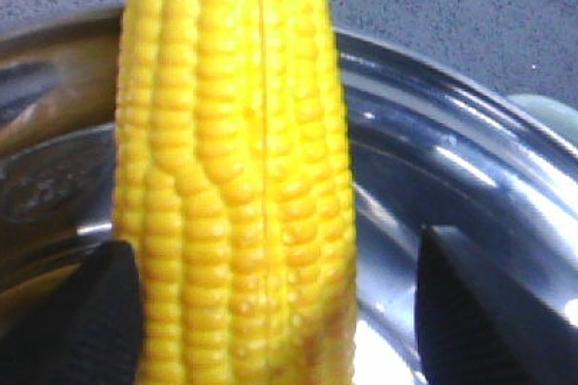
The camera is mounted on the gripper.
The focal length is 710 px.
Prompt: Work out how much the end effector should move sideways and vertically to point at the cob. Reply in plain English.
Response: Relative to where the gripper currently aims, the cob lies 0.3 inches left and 0.6 inches up.

